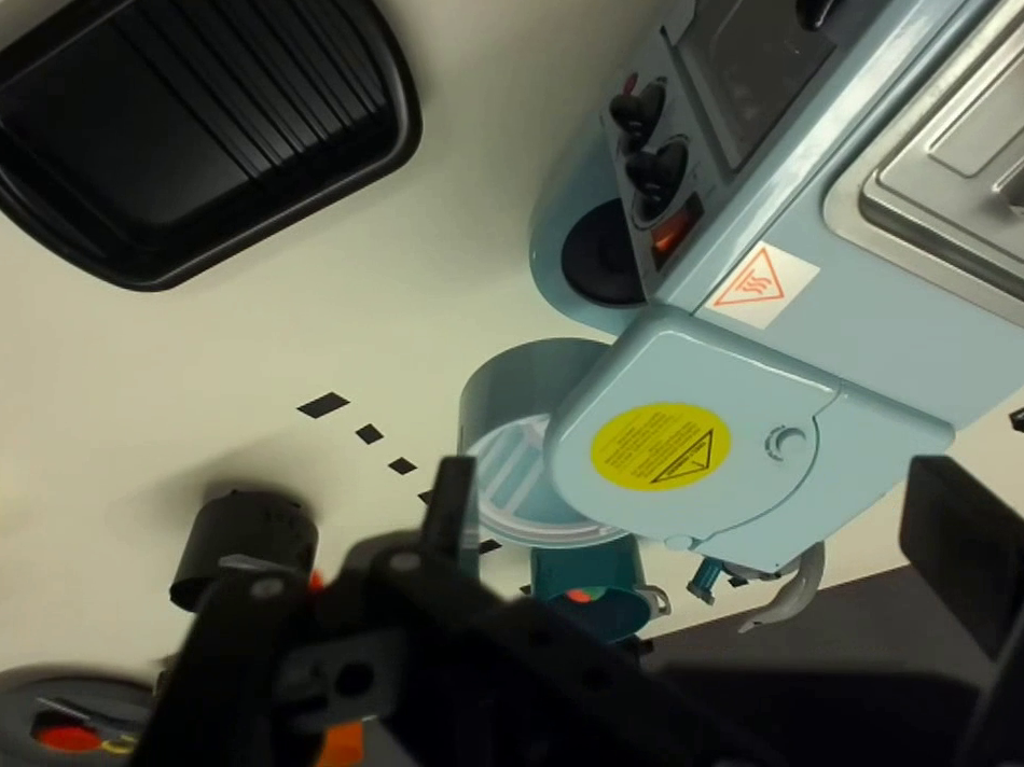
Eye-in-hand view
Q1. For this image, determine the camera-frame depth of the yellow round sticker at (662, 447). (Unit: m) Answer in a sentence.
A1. Seen from the camera, the yellow round sticker at (662, 447) lies at a depth of 0.366 m.

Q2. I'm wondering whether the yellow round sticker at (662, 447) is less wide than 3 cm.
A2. no

